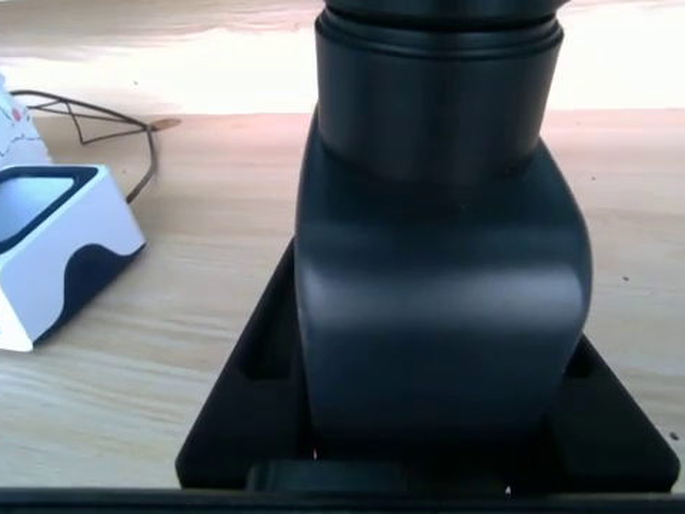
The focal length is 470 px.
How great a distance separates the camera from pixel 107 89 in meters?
0.668

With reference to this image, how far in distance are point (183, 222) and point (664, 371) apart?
341 millimetres

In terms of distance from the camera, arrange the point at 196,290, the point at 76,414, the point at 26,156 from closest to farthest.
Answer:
the point at 76,414 → the point at 196,290 → the point at 26,156

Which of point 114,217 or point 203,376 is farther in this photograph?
point 114,217

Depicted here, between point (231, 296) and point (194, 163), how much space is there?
9.55 inches

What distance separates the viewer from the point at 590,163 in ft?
1.211

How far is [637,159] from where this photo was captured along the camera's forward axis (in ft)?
1.198

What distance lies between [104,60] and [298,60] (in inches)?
11.06

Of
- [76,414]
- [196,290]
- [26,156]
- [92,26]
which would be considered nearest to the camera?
[76,414]

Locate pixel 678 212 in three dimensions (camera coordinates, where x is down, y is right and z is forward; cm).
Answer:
(-3.0, 22.6, 30.3)

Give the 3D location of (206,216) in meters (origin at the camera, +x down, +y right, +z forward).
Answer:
(-0.033, -0.111, 0.389)

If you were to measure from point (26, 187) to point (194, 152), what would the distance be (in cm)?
22.0

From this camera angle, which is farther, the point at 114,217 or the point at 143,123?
the point at 143,123

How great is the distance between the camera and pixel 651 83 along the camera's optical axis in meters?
0.444

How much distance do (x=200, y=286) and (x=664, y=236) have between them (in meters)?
0.298

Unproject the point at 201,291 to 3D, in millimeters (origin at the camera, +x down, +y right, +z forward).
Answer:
(22, -89, 304)

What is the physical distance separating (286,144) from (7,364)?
312 mm

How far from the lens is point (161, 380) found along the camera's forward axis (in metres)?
0.248

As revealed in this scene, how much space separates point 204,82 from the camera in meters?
0.611

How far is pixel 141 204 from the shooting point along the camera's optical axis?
0.427 metres

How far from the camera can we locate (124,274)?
33.5 centimetres

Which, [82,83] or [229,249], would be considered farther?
[82,83]

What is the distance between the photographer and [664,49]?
0.423 meters
